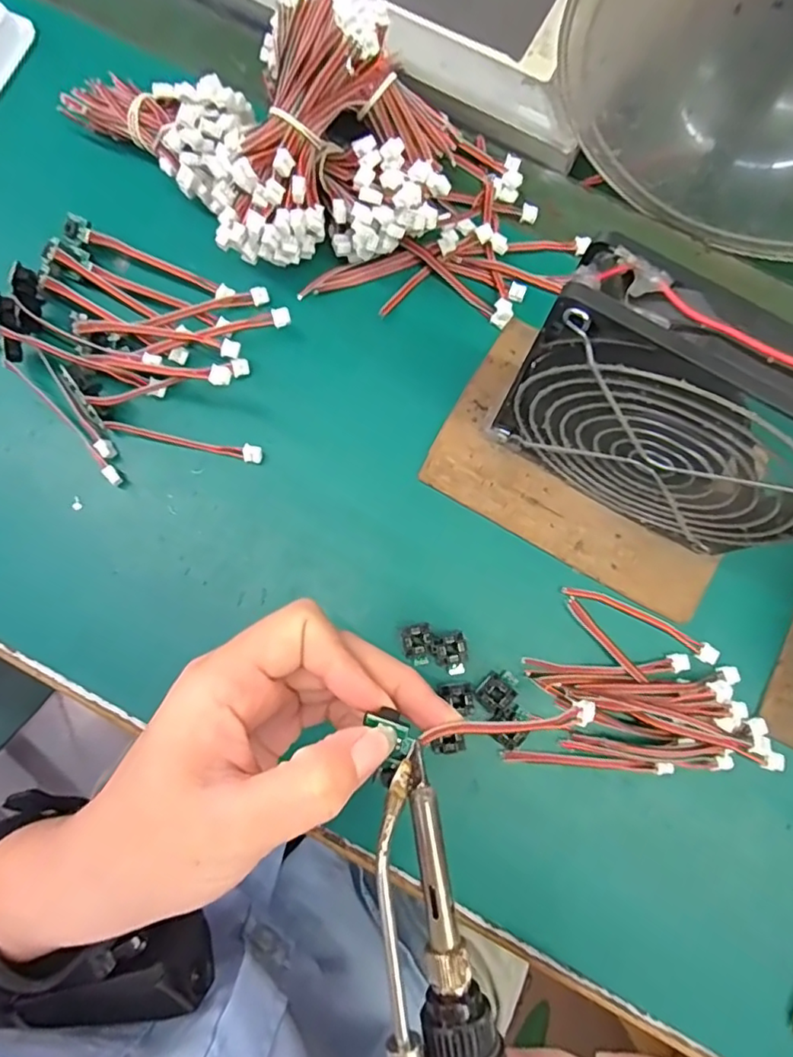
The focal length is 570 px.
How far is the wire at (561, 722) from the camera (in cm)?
19.3
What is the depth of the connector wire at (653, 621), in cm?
26.8
